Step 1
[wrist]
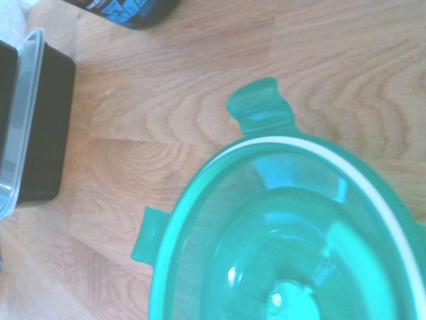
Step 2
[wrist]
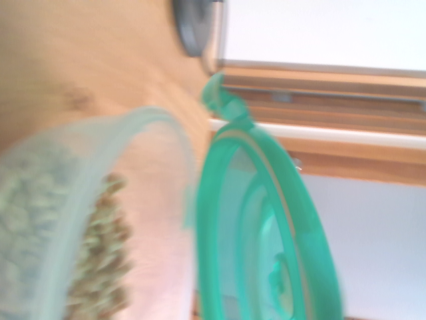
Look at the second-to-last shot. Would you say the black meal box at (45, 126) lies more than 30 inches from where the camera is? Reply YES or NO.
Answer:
NO.
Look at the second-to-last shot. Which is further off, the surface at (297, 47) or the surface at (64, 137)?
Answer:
Farther: the surface at (64, 137)
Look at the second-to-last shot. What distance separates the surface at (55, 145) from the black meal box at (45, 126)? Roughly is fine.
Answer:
My estimate is 1 inch.
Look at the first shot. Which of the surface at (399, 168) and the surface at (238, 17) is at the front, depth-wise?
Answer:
Going with the surface at (399, 168).
